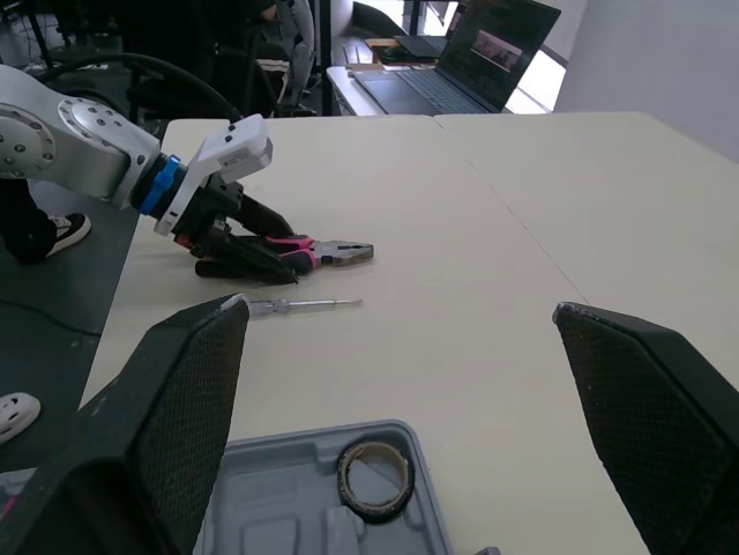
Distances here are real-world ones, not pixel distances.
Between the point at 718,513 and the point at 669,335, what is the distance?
0.087 feet

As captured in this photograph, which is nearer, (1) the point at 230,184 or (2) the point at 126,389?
(2) the point at 126,389

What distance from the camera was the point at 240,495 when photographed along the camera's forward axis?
238 millimetres

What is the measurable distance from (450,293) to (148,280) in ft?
0.836

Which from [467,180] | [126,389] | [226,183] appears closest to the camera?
[126,389]

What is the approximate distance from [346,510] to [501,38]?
3.378 ft

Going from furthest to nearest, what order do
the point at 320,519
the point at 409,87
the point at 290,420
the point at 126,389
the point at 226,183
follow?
the point at 409,87, the point at 226,183, the point at 290,420, the point at 320,519, the point at 126,389

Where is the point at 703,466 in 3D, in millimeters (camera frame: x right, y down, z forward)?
(45, 25, 60)

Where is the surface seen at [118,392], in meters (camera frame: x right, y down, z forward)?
(-0.034, 0.015, 0.061)

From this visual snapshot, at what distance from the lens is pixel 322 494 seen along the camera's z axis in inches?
9.45

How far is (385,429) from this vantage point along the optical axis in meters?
0.259

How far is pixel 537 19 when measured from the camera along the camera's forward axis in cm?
90.3

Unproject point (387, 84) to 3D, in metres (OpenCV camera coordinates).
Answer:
(0.042, -0.462, 1.060)

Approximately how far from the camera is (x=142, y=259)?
1.310 feet

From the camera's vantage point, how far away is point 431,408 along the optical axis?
0.294m

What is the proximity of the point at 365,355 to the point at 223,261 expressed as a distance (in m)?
0.143

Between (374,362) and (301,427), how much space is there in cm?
7.0

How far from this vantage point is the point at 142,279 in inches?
14.90

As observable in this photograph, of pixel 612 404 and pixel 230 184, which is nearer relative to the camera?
pixel 612 404

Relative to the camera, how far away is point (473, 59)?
103.1cm

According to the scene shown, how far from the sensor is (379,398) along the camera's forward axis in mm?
298

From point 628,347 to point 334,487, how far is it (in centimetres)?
20.5

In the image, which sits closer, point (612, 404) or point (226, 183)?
point (612, 404)
